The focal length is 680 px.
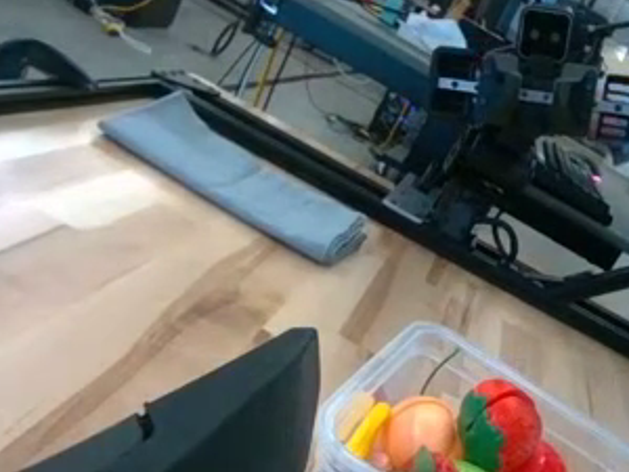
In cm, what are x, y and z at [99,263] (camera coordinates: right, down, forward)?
(-12.8, 1.7, 45.2)

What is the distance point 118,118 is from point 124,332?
11.14 inches

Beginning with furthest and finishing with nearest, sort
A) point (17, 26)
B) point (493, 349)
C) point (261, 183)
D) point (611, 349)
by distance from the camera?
point (17, 26) > point (611, 349) > point (261, 183) > point (493, 349)

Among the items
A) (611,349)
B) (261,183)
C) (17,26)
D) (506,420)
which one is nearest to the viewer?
(506,420)

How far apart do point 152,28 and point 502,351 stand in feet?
11.520

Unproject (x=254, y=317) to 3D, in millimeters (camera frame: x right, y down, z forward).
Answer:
(-37, 54, 467)

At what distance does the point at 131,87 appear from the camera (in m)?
0.726

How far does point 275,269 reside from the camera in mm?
534

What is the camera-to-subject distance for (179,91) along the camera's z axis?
0.789m

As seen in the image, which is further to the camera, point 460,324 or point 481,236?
point 481,236

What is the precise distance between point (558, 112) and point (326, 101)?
2.834m

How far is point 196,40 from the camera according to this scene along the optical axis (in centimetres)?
374.9

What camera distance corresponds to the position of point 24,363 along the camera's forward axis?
0.356 metres

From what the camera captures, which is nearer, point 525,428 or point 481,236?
point 525,428

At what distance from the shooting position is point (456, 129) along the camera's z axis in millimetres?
758

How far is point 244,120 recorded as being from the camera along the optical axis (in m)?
0.806

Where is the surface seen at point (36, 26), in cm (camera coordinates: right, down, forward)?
(-108.9, -84.6, 301.8)

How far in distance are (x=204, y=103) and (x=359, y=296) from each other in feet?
1.150

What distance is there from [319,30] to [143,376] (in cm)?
83.9

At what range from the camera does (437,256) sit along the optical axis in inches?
28.11

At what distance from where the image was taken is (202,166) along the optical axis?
0.629m

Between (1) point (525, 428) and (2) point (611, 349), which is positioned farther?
(2) point (611, 349)

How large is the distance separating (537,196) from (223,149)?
1.451 feet
